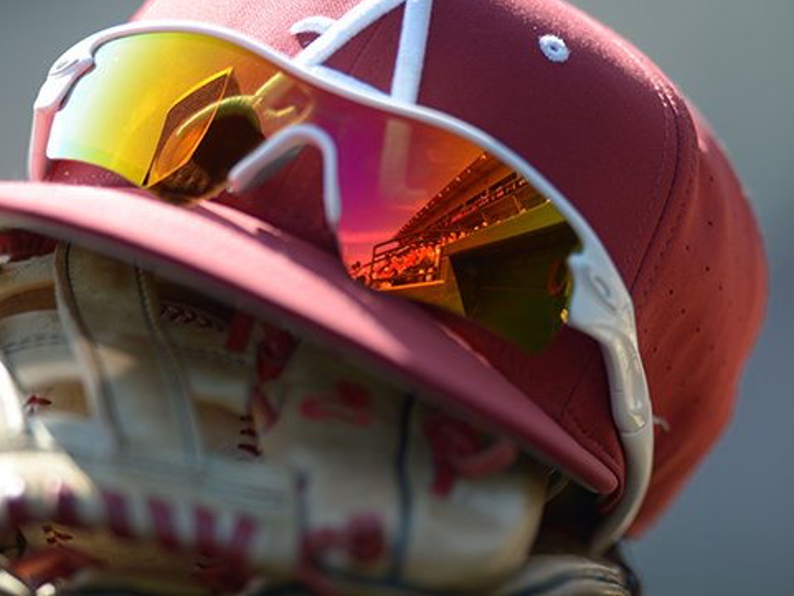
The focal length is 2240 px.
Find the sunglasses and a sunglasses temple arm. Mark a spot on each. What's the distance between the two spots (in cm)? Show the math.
Sunglasses: at (372, 192), depth ≈ 49.1 cm
Sunglasses temple arm: at (624, 377), depth ≈ 49.8 cm
Gap across the image ≈ 7.0 cm
Depth gap = 49.8 − 49.1 = 0.7 cm
Total distance = √(gap across the image² + depth gap²) = √(7.0² + 0.7²) = 7.0 cm
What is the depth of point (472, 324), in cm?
48.9
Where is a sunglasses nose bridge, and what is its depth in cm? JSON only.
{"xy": [283, 156], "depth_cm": 48.0}
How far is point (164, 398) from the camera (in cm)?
46.2
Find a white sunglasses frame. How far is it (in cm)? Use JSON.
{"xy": [585, 268], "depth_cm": 47.9}
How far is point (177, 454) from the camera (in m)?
0.453
